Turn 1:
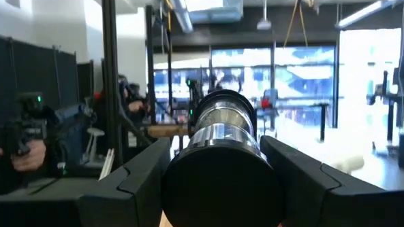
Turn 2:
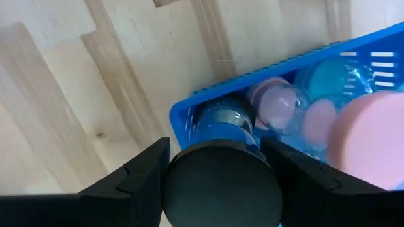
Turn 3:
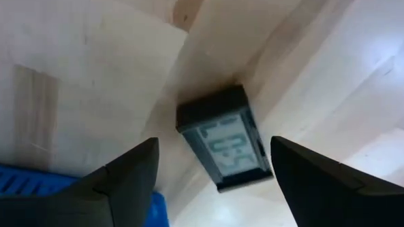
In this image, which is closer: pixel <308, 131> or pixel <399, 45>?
pixel <399, 45>
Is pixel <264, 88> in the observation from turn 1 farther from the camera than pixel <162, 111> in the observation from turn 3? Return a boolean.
true
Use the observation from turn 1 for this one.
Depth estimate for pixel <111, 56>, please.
0.74m
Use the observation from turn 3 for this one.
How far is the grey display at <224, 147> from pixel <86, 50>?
0.08m
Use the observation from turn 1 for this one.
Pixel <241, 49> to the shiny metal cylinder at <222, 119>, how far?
4.29m
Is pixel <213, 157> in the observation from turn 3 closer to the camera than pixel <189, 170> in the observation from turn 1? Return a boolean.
false
